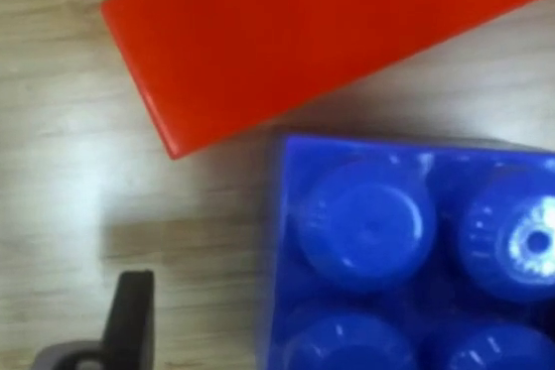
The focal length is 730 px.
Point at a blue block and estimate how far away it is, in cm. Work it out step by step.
Position in the image: (434, 237)
Edge pixels: (270, 282), (545, 301)
Apparent size = sqrt((545 - 270)^2 + (301 - 282)^2) = 276 px
True size: about 5.5 cm
Depth = focal length * true size / apparent size = 730 * 5.5 / 276 = 14.5 cm
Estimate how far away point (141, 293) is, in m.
0.14
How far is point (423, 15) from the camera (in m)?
0.15
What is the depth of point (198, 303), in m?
0.20
